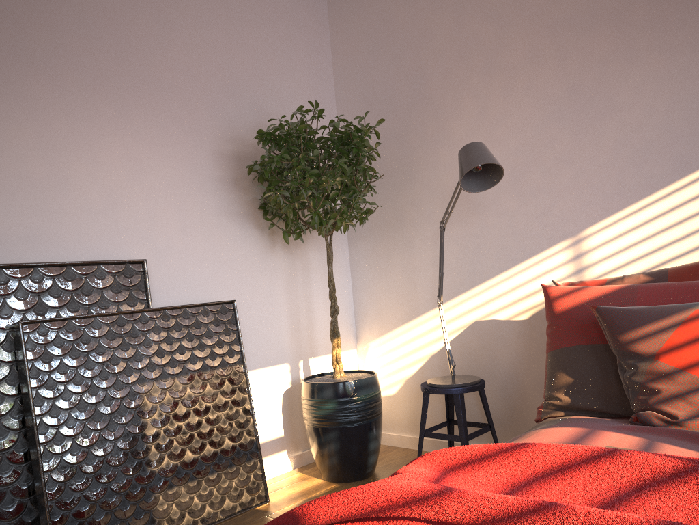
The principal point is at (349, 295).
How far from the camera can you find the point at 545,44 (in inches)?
117

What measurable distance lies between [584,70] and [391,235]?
55.0 inches

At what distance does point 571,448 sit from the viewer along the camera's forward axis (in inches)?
54.1

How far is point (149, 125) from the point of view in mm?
2957

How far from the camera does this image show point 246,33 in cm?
343

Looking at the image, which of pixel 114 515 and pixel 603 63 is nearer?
pixel 114 515

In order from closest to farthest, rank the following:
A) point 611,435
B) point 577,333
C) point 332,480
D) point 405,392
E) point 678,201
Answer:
point 611,435 < point 577,333 < point 678,201 < point 332,480 < point 405,392

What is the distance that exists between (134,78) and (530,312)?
2288 millimetres

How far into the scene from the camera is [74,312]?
2.55 meters

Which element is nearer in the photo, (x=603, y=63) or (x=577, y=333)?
(x=577, y=333)

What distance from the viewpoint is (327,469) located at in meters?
3.20

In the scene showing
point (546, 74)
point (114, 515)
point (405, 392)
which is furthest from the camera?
point (405, 392)

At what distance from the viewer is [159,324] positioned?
2755mm

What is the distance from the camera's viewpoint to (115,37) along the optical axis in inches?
112

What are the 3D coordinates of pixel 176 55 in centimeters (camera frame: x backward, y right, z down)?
(-309, -88, -123)

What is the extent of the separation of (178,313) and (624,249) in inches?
82.5

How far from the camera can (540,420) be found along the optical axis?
2.25 m

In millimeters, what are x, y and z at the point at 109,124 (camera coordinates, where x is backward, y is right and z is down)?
(-2806, -1114, -793)

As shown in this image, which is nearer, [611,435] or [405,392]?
[611,435]

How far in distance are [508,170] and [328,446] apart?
1716 mm

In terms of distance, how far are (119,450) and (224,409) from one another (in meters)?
0.54

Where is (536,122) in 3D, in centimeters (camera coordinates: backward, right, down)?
(-304, 94, -87)

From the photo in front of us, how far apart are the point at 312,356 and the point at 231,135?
1.37 metres
